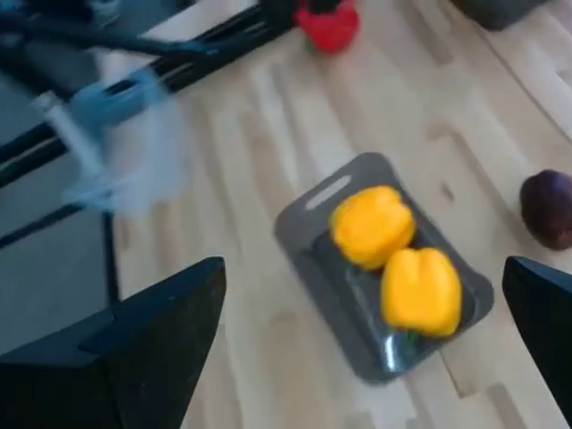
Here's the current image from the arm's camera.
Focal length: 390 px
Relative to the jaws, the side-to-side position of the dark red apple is 19 cm to the right.
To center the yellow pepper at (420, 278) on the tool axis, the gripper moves 6 cm to the right and 12 cm down.
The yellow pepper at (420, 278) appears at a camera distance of 35 cm.
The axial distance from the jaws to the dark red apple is 24 cm.
